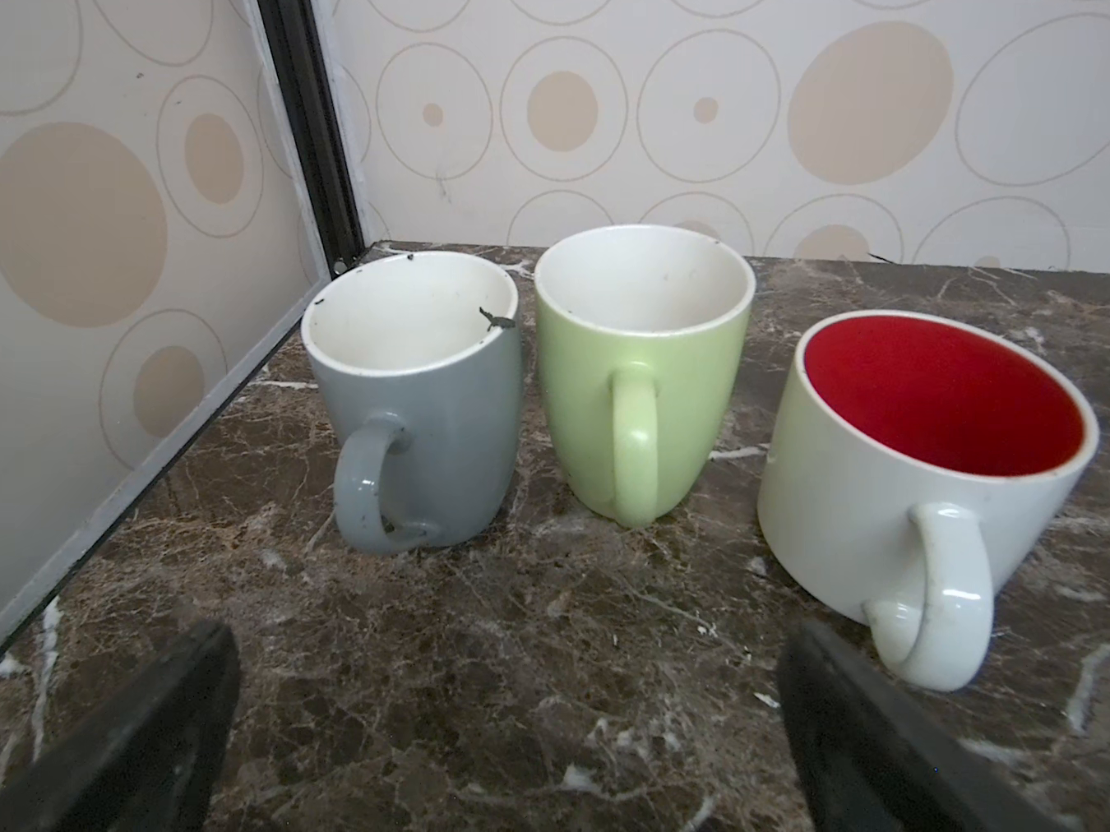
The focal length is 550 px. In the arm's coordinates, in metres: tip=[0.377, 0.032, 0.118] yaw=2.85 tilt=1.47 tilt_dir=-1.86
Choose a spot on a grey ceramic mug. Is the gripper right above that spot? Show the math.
Grey ceramic mug: pixel (417, 401)
Going straight down, the gripper lands: below the image
Offset right in the image ≈ -0.028 m
Offset up in the image ≈ 0.091 m
Image right, in the arm's axes = (cos(yaw), sin(yaw)) = (cos(2.85), sin(2.85)) = (-0.958, 0.287)
Image up, in the arm's axes = (-sin(yaw), cos(yaw)) = (-0.287, -0.958)
Move = offset right · image right + offset up · image up = -0.028 · (-0.958, 0.287) + 0.091 · (-0.287, -0.958) = (0.001, -0.095) m
New position = tip + move = (0.377, 0.032) + (0.001, -0.095) = (0.378, -0.063) m
Distance to move = √(0.001² + (-0.095)²) = 0.095 m
Lined up (within 0.02 m)? 0.095 ≥ 0.02, so no
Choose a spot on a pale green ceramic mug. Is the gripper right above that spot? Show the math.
Pale green ceramic mug: pixel (643, 374)
Going straight down, the gripper lands: below the image
Offset right in the image ≈ 0.046 m
Offset up in the image ≈ 0.094 m
Image right, in the arm's axes = (cos(yaw), sin(yaw)) = (cos(2.85), sin(2.85)) = (-0.958, 0.287)
Image up, in the arm's axes = (-sin(yaw), cos(yaw)) = (-0.287, -0.958)
Move = offset right · image right + offset up · image up = 0.046 · (-0.958, 0.287) + 0.094 · (-0.287, -0.958) = (-0.071, -0.077) m
New position = tip + move = (0.377, 0.032) + (-0.071, -0.077) = (0.306, -0.045) m
Distance to move = √((-0.071)² + (-0.077)²) = 0.105 m
Lined up (within 0.02 m)? 0.105 ≥ 0.02, so no
